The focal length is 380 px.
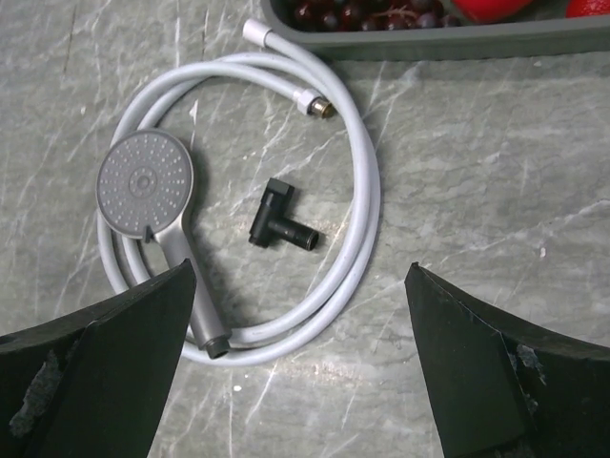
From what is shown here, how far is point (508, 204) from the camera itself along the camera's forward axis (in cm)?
29.7

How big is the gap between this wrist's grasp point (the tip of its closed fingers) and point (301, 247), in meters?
0.194

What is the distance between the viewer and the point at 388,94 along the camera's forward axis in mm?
342

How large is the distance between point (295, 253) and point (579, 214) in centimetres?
23.2

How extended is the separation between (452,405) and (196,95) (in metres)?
0.409

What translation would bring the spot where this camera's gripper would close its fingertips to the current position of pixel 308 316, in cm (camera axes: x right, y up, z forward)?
(0.2, -6.0, 18.1)

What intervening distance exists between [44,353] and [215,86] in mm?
391

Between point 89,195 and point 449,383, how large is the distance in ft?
1.579

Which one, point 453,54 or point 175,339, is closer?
point 175,339

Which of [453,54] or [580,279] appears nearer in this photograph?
[580,279]

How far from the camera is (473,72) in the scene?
318 millimetres

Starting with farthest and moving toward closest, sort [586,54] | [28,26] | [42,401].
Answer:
1. [28,26]
2. [586,54]
3. [42,401]

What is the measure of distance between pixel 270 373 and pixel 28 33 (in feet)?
1.943

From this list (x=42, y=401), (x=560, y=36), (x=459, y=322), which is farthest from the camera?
(x=560, y=36)

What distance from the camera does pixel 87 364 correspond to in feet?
0.263

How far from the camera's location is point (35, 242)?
18.94 inches

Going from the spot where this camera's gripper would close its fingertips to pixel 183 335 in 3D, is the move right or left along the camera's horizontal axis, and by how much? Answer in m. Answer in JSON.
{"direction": "left", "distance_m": 0.043}

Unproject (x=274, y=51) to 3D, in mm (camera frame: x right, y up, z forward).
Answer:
(-40, 184, 389)

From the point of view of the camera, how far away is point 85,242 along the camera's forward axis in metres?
0.450

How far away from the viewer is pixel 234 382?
360 millimetres

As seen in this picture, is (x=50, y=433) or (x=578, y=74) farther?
(x=578, y=74)

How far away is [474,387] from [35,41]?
69.2 centimetres

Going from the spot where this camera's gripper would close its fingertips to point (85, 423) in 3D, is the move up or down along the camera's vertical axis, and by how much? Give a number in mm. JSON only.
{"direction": "down", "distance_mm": 24}

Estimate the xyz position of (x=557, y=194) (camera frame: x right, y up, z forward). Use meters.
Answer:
(0.189, 0.025, 0.286)

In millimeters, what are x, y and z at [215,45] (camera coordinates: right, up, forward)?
(-108, 204, 418)

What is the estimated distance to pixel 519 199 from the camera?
295 mm

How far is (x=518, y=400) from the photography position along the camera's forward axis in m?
0.068
